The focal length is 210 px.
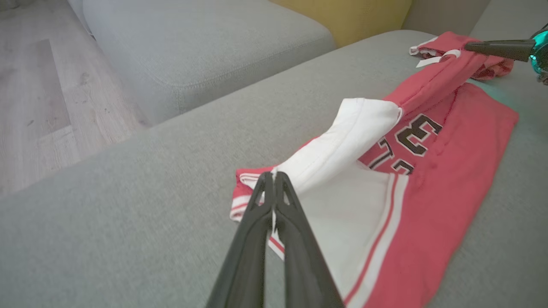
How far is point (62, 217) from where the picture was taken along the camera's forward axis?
0.672 ft

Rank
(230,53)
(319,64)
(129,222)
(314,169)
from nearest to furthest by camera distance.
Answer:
(314,169) < (129,222) < (319,64) < (230,53)

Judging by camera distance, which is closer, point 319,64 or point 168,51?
point 319,64

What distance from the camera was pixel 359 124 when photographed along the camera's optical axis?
6.35 inches

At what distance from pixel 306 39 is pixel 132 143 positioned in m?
0.514

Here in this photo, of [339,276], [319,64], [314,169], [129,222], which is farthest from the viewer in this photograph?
[319,64]

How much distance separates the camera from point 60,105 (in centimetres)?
91.2

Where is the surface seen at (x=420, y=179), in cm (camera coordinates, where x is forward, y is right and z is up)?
(22.2, 15.9, -1.7)

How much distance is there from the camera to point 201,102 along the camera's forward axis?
0.445m

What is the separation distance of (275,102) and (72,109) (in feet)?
3.526

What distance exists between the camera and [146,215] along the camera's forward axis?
0.203 meters

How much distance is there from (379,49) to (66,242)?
60.7cm

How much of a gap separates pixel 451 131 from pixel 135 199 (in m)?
0.390

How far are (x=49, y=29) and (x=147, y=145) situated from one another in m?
2.251

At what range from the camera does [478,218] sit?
8.17 inches

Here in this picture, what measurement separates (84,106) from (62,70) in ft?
1.534

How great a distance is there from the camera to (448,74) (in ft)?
0.900

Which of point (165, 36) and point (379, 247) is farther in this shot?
point (165, 36)

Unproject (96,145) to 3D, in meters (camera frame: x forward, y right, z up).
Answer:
(0.764, -0.665, 0.066)

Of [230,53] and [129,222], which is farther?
[230,53]

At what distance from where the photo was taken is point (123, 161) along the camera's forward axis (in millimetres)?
254

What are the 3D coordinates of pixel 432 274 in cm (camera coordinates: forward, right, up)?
(16.1, 12.8, -9.0)

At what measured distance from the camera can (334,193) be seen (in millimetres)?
212
